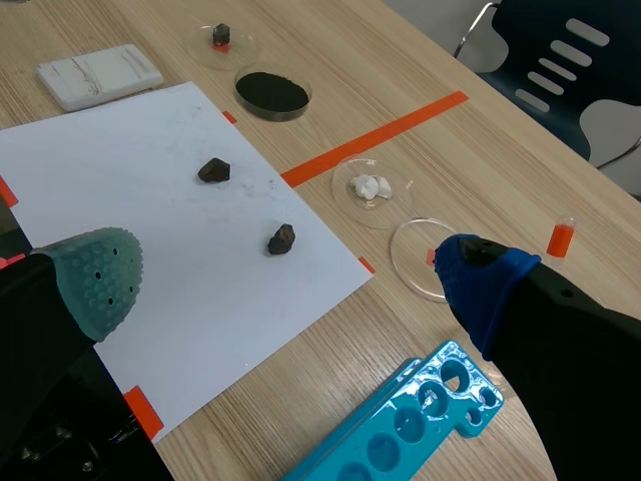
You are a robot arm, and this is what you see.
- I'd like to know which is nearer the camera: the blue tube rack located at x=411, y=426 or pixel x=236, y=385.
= blue tube rack located at x=411, y=426
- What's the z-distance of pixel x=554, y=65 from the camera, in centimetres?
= 107.4
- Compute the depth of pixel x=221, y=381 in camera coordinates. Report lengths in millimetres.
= 278
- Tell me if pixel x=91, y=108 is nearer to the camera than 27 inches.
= yes
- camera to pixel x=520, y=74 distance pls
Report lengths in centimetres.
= 114.3
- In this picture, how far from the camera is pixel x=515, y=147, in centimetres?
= 52.0
